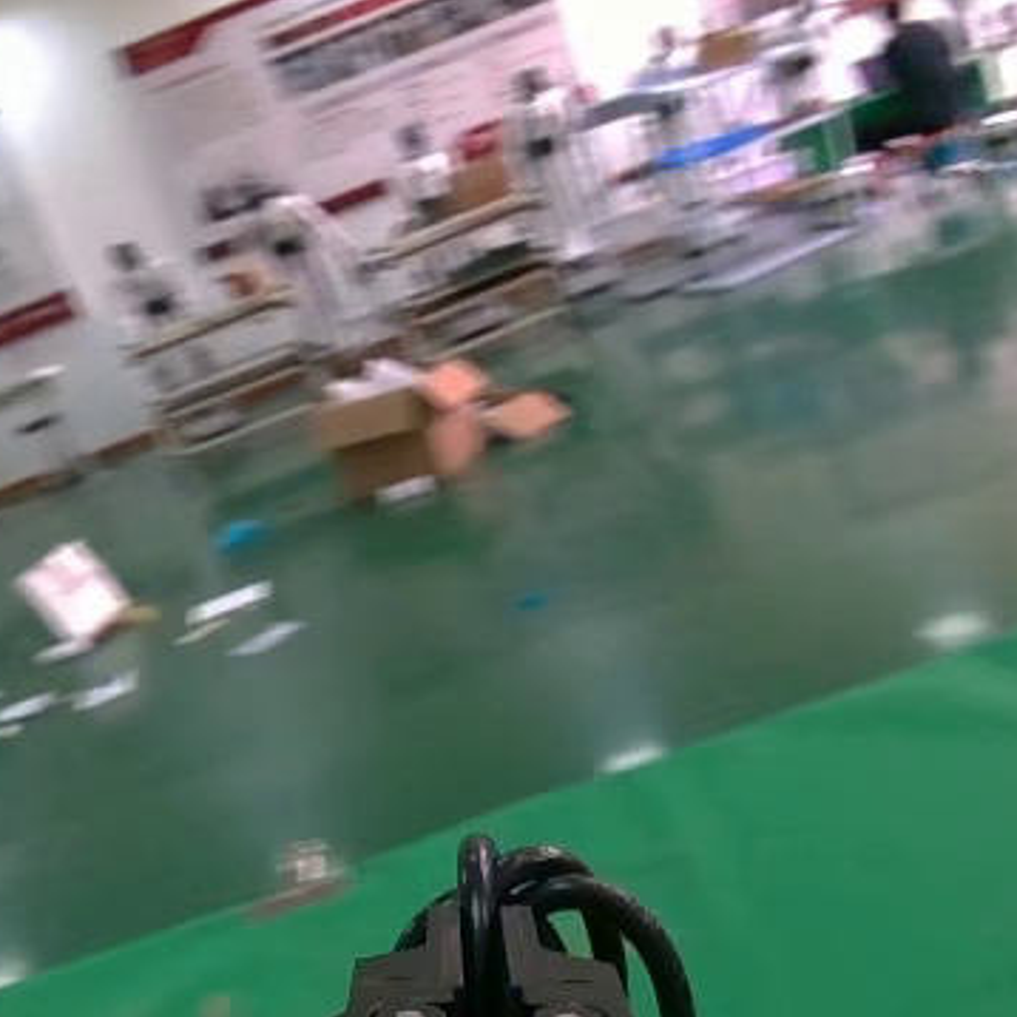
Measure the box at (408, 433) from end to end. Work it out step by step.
True span: about 60.6 cm
Edges: (330, 454), (473, 417)
Apparent span = sqrt((473 - 330)^2 + (454 - 417)^2) = 148 px
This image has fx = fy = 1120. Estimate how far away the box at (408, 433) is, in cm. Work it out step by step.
Depth = focal length * true span / apparent span = 1120 * 60.6 / 148 = 458.6 cm
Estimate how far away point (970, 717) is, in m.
0.677
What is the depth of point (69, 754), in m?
3.361
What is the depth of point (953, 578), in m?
2.589
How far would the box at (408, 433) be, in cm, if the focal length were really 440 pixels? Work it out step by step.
Depth = focal length * true span / apparent span = 440 * 60.6 / 148 = 180.2 cm
